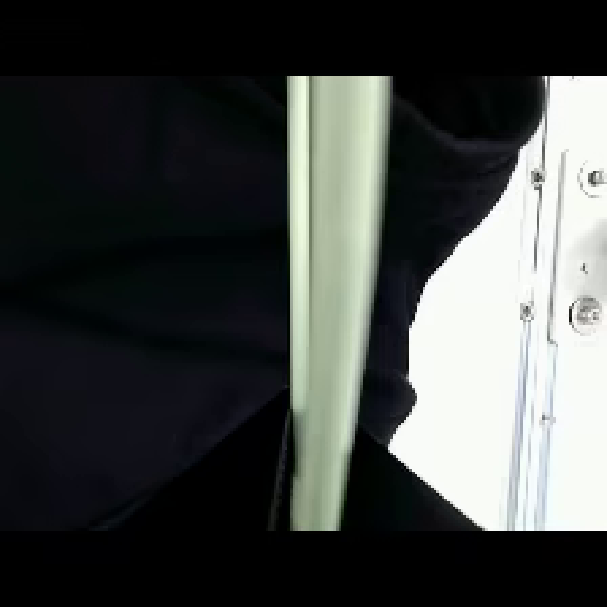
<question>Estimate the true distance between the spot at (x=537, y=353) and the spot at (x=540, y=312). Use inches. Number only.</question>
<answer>0.8</answer>
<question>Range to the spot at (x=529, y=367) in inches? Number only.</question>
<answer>13.4</answer>
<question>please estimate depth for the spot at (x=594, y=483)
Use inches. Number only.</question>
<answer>14.1</answer>
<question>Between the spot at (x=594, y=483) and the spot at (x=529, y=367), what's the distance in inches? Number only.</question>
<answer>3.2</answer>
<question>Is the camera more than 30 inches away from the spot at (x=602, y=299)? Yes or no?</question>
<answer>no</answer>
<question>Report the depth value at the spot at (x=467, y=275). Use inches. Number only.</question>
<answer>12.8</answer>
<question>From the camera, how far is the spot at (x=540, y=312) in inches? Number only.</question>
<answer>13.4</answer>
